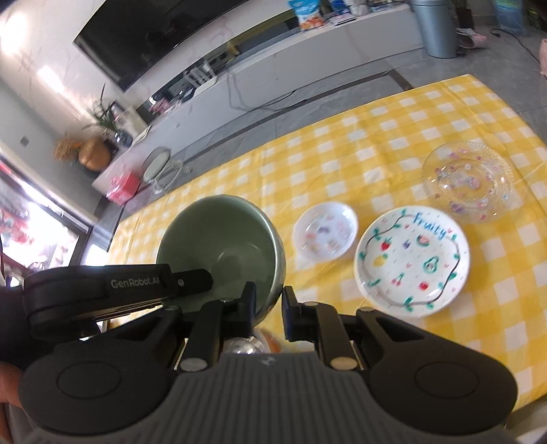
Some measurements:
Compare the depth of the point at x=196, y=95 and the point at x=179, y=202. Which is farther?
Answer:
the point at x=196, y=95
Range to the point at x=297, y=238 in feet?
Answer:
about 1.2 feet
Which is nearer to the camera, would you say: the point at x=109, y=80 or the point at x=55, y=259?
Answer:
the point at x=109, y=80
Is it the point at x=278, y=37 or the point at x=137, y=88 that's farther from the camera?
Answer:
the point at x=137, y=88
